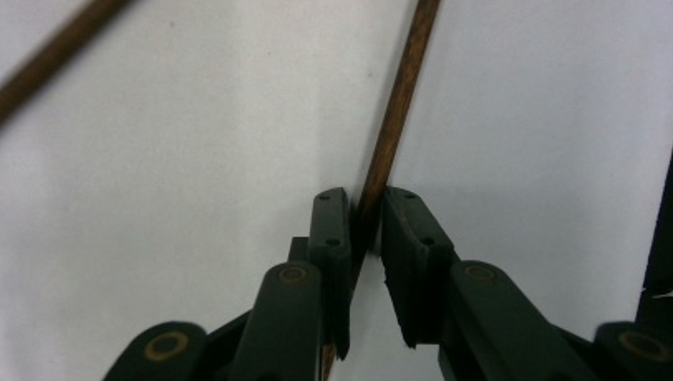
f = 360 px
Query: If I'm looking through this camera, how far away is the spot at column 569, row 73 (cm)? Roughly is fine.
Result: 10 cm.
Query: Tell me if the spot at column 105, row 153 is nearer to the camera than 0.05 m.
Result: No.
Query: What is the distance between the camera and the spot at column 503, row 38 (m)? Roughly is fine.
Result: 0.10 m.
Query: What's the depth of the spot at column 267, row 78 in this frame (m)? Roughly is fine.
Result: 0.10 m.
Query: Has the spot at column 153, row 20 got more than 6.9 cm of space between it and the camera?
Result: Yes.
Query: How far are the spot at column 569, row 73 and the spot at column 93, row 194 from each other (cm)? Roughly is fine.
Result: 14 cm.
